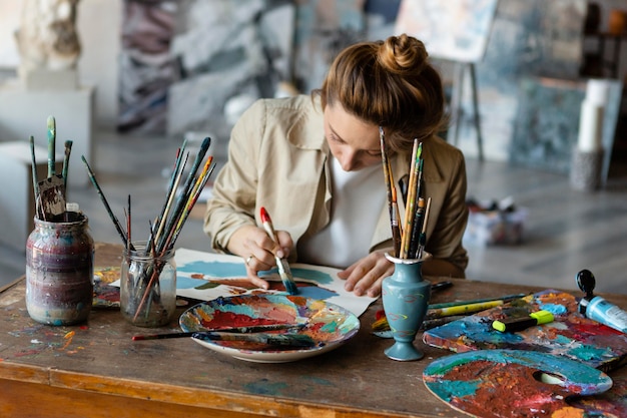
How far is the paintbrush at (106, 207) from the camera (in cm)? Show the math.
Opposite edges: (81, 157), (131, 249)
True size across the line of sight ≈ 18.4 cm
Apparent size = √((131 − 81)² + (249 − 157)²) = 105 px
Focal length ≈ 860 px
Depth = focal length × true size / apparent size = 860 × 18.4 / 105 = 150.7 cm
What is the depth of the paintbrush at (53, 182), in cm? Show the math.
Opposite edges: (51, 116), (51, 219)
True size across the line of sight ≈ 17.2 cm
Apparent size = 219 − 116 = 103 px
Depth = focal length × true size / apparent size = 860 × 17.2 / 103 = 143.6 cm
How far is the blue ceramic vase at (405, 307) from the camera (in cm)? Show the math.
Opposite edges: (409, 259), (396, 360)
True size across the line of sight ≈ 16.5 cm
Apparent size = √((409 − 396)² + (360 − 259)²) = 102 px
Depth = focal length × true size / apparent size = 860 × 16.5 / 102 = 139.1 cm
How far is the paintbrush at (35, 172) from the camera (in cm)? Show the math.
Opposite edges: (30, 136), (40, 219)
True size across the line of sight ≈ 13.8 cm
Apparent size = √((40 − 30)² + (219 − 136)²) = 84 px
Depth = focal length × true size / apparent size = 860 × 13.8 / 84 = 141.3 cm
